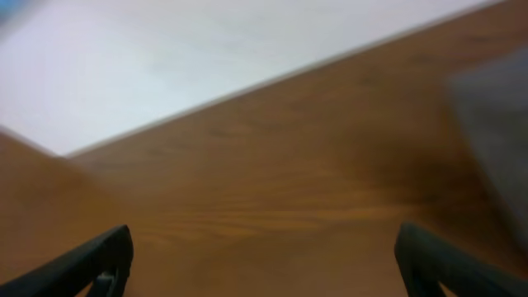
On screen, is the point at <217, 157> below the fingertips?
No.
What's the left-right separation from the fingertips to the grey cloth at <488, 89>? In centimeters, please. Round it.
Right 30 centimeters.
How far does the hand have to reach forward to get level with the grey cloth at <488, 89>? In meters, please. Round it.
About 0.29 meters.
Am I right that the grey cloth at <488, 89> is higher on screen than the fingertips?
Yes.
